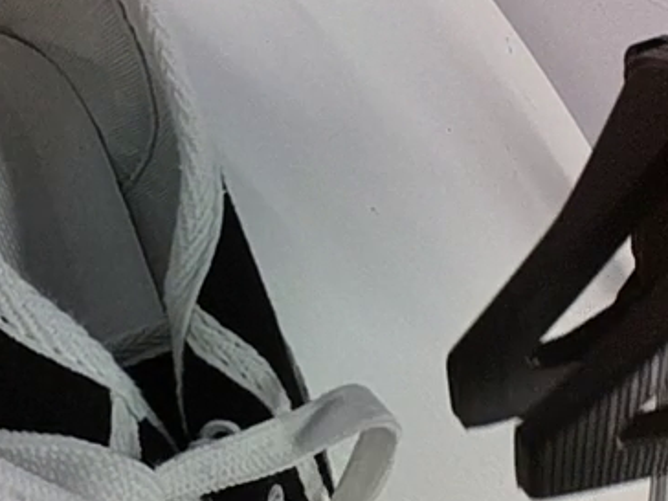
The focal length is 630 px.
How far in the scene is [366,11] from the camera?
0.332 m

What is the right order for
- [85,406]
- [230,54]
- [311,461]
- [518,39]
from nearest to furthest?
[85,406] → [311,461] → [230,54] → [518,39]

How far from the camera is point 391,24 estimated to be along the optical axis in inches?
13.70

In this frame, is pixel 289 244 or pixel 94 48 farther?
pixel 289 244

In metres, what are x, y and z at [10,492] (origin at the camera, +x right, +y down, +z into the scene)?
(-0.037, 0.028, 0.061)

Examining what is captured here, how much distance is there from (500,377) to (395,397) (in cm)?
13.4

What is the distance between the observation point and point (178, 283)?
0.095m

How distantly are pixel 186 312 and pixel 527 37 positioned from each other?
0.572 meters

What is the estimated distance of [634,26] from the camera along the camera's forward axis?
537mm

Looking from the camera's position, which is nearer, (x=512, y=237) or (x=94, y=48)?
(x=94, y=48)

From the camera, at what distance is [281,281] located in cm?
20.8

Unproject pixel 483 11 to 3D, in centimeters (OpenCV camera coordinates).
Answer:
(12.8, -19.9, 49.1)

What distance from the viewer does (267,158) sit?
226 mm

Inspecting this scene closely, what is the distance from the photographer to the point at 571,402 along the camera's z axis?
8.1cm

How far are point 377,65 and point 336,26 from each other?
2.9 centimetres

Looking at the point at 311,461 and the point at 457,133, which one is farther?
the point at 457,133

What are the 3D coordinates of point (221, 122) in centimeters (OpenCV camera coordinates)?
(-3.9, -4.6, 21.7)

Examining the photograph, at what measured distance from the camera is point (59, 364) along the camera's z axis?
0.248 ft

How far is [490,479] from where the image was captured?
0.256 m

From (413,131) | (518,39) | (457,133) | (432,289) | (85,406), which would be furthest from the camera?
(518,39)

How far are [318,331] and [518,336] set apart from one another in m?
0.121

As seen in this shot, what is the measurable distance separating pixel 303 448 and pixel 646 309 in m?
0.055

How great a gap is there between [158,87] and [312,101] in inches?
6.51
